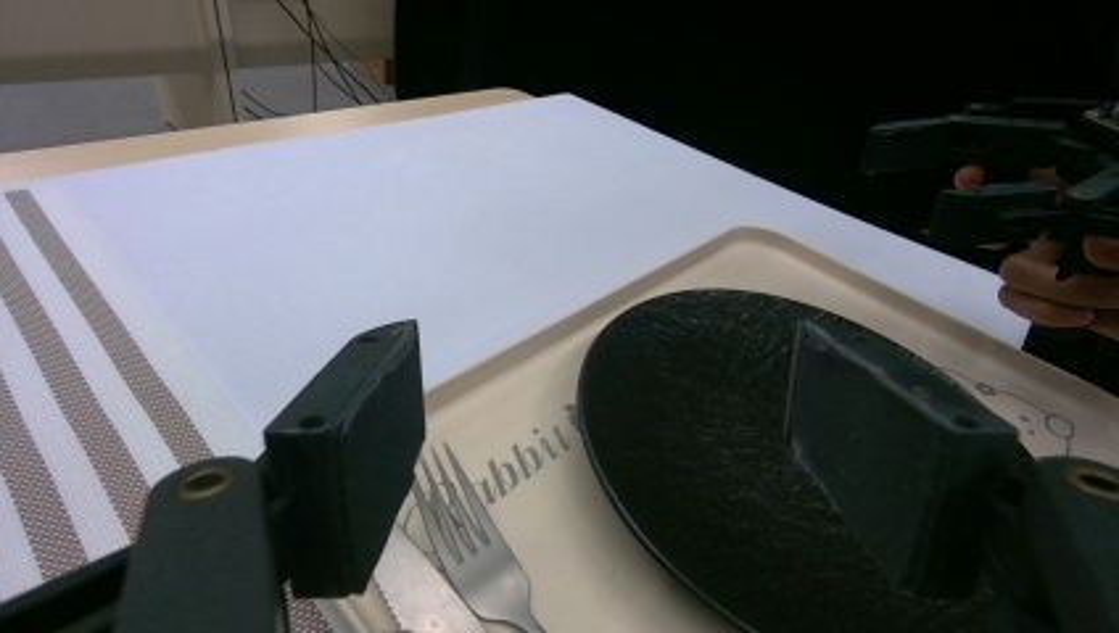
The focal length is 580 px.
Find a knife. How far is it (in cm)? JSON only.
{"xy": [420, 589], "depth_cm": 19.6}
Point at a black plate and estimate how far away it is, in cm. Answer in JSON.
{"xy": [729, 512], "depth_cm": 22.8}
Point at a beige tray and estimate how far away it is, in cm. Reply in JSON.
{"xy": [500, 410], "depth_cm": 26.7}
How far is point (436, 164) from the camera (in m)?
0.471
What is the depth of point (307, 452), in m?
0.066
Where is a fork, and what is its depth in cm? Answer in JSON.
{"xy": [484, 568], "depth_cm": 20.5}
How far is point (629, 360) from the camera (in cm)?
28.0
